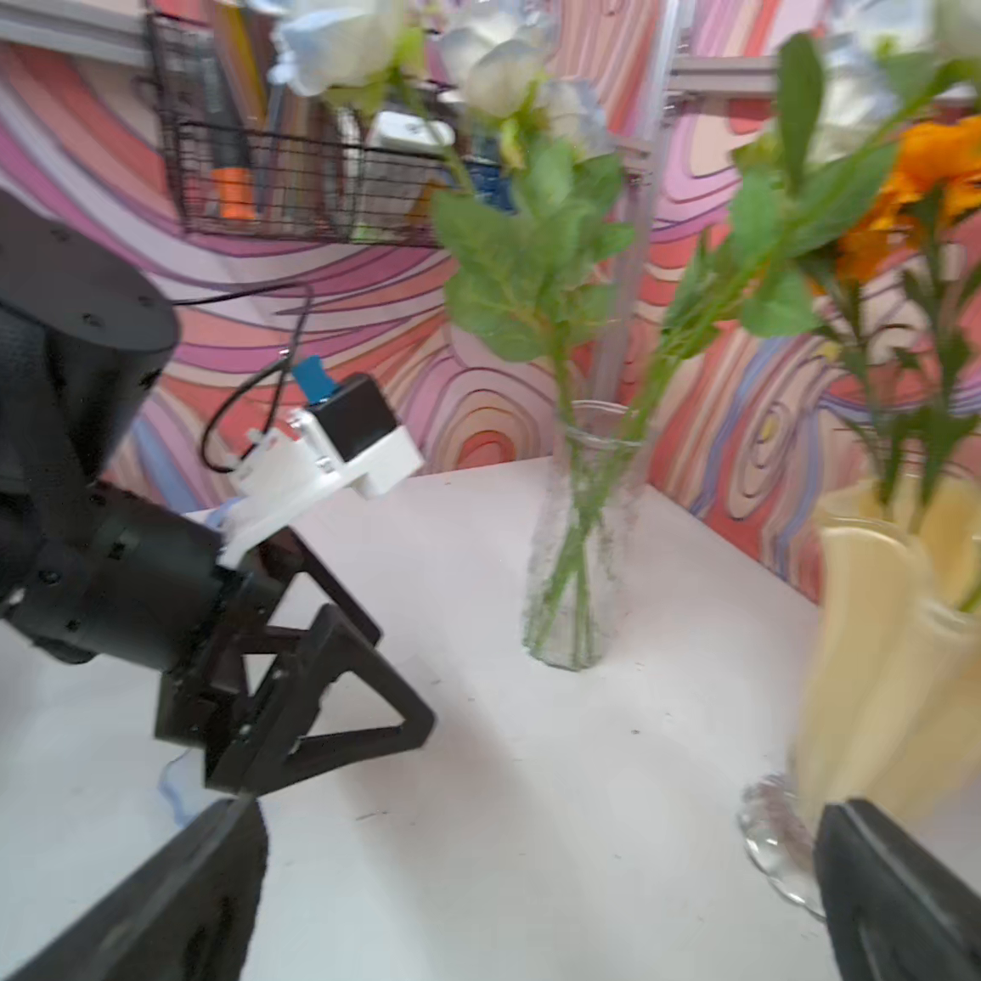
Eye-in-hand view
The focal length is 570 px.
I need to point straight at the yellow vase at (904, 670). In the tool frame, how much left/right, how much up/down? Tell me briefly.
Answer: Shift 15.7 cm right and 8.8 cm down.
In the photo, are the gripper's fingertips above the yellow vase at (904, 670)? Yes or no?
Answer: No.
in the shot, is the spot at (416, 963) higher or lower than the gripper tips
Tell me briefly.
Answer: The spot at (416, 963) is lower in the shot.
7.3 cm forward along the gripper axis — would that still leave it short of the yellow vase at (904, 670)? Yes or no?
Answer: Yes
